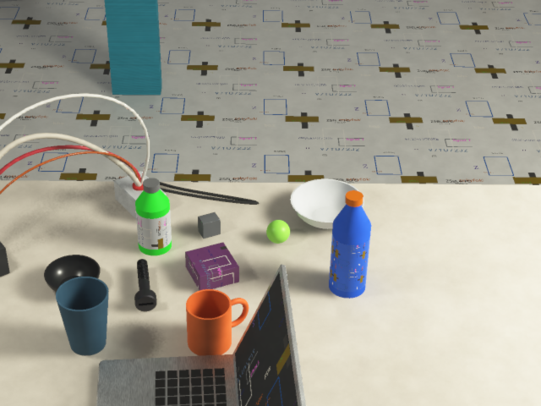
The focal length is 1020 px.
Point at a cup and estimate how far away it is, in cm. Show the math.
Position in the image: (88, 321)
Edge pixels: (82, 277), (82, 354)
Size in the image = 354 − 277 = 77 px
Physical size ≈ 12.8 cm
Distance = focal length × physical size ÷ size in the image = 1020 × 12.8 ÷ 77 = 169.6 cm
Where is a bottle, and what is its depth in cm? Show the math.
Position in the image: (350, 249)
Edge pixels: (331, 243), (368, 245)
Size in the image = √((368 − 331)² + (245 − 243)²) = 37 px
Physical size ≈ 6.4 cm
Distance = focal length × physical size ÷ size in the image = 1020 × 6.4 ÷ 37 = 176.4 cm
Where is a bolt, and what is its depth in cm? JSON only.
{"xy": [144, 292], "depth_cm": 176.6}
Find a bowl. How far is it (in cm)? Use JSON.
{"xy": [320, 201], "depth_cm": 204.0}
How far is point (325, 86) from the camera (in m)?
3.842
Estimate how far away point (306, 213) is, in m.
2.012
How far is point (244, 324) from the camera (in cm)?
176.1
